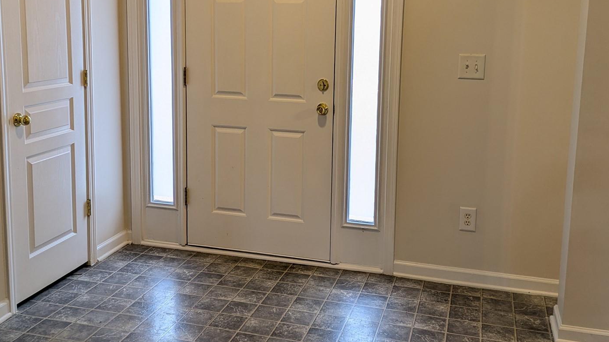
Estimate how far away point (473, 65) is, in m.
3.368
